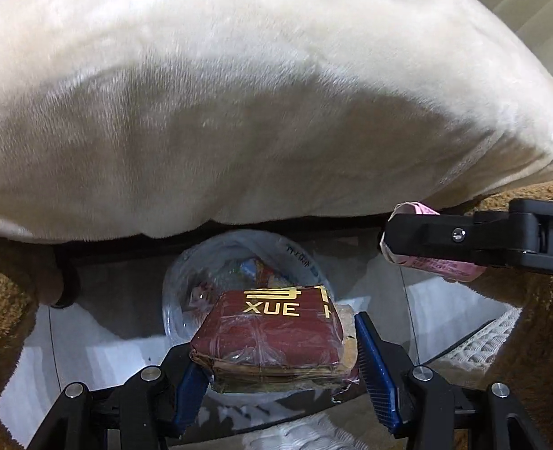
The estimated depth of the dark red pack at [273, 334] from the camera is 9 cm.
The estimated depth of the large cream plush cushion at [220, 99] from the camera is 11 cm.
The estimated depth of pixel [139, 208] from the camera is 16 cm.
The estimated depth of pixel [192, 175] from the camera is 15 cm.
